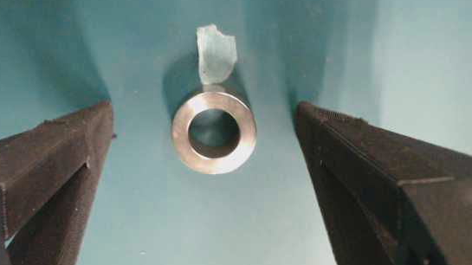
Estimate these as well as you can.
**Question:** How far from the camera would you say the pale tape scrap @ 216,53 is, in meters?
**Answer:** about 0.150 m

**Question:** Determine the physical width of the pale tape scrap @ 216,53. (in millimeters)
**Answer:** about 11 mm

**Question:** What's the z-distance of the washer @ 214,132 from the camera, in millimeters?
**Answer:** about 158 mm

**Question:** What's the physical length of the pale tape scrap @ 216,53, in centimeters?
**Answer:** about 1.6 cm

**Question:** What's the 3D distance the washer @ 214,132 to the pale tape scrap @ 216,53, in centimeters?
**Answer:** about 2.3 cm

